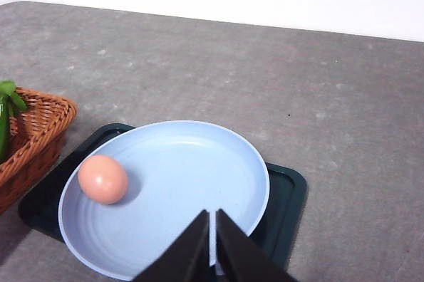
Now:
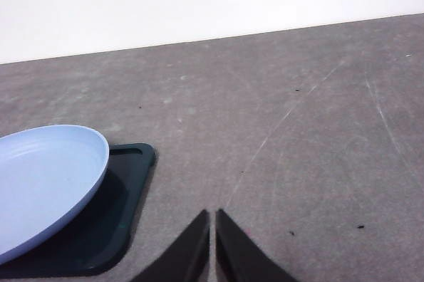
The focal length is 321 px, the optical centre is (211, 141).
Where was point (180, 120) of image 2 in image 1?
[334, 148]
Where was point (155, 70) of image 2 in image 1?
[307, 67]
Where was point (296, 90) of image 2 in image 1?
out of view
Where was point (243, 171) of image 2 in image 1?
[408, 250]
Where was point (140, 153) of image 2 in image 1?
[292, 183]
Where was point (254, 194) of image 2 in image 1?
out of view
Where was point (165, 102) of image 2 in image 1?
[318, 116]
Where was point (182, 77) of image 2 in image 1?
[338, 86]
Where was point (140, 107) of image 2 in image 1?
[288, 114]
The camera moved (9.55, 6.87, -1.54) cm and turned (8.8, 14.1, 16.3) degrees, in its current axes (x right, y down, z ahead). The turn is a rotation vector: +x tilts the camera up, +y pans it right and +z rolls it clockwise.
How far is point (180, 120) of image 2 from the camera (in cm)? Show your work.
Match in image 1: (334, 148)
Lens distortion: small
Without the rotation = (334, 148) rotated by (-8.8, -14.1, -16.3) degrees = (255, 173)
Disparity in x = 255 - 180 = 75 px
Pixels from centre = 255 - 211 = 44 px
Depth = (focal length * move right - pixels from centre * move ahead) / disparity = (321 * 9.55 - 44 * (-1.54)) / 75 = (3065.55 - (-67.76)) / 75 = 3133.31 / 75 = 41.8 cm
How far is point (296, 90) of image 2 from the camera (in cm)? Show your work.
Match in image 1: out of view, so can't triangulate
Depth: about 45.4 cm
